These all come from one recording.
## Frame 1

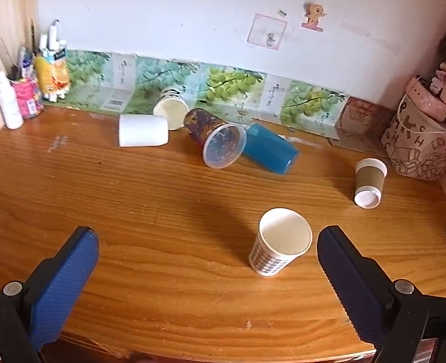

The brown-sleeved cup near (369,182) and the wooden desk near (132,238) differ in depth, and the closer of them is the wooden desk.
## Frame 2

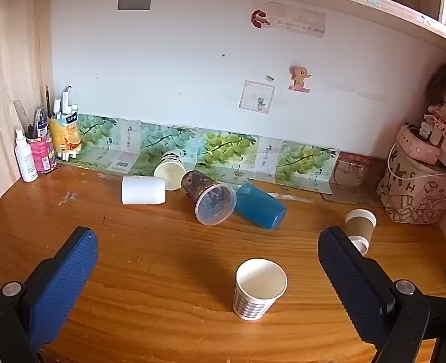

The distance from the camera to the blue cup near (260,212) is 21.9 in.
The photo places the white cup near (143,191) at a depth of 21.9 in.
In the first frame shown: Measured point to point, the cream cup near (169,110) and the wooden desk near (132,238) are 10.8 in apart.
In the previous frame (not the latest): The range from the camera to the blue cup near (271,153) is 20.2 in.
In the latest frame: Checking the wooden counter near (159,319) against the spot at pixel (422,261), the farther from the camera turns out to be the spot at pixel (422,261).
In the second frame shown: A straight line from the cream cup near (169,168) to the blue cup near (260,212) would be 8.7 in long.
